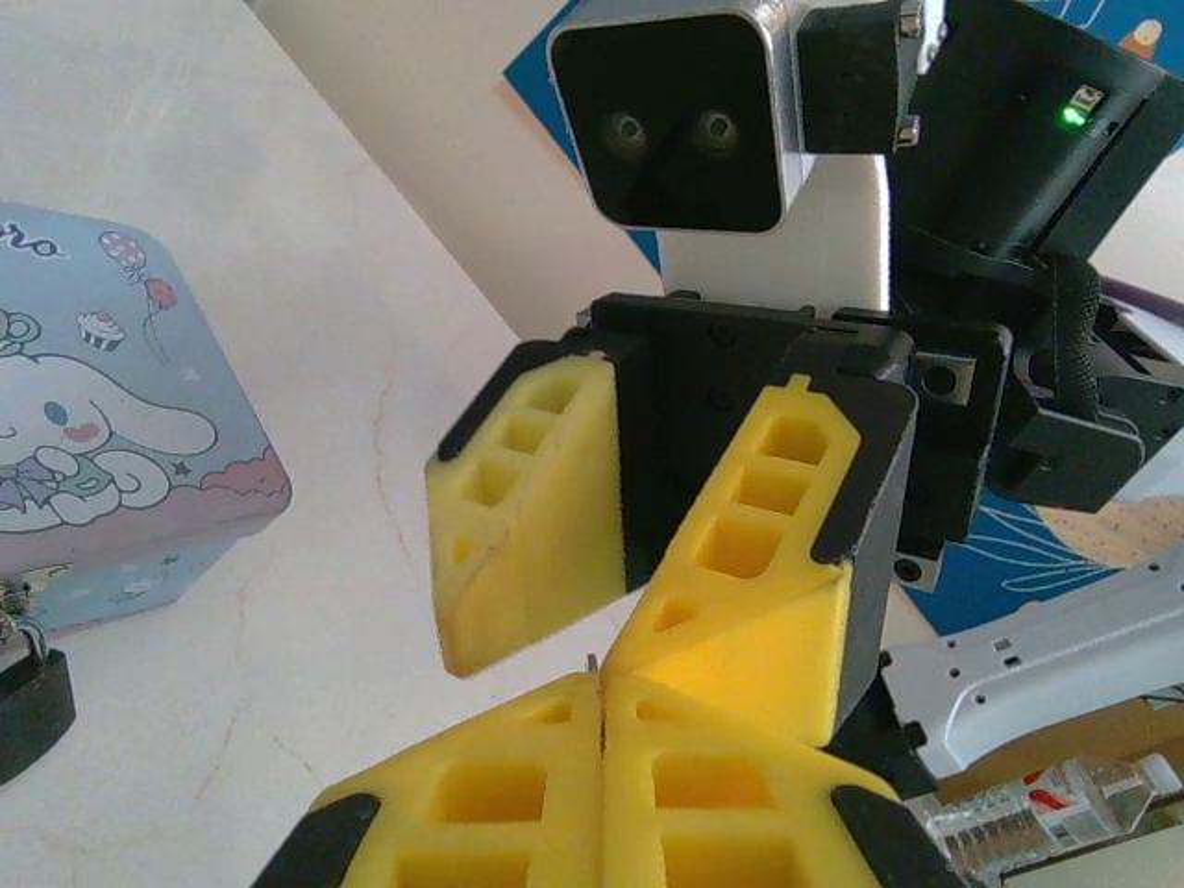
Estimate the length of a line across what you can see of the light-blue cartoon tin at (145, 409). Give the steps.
True span ≈ 14.0 cm
Opposite edges: (145, 234), (145, 607)
Apparent span = 607 - 234 = 373 px
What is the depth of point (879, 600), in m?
0.123
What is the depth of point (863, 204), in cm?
14.3
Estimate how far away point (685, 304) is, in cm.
15.8
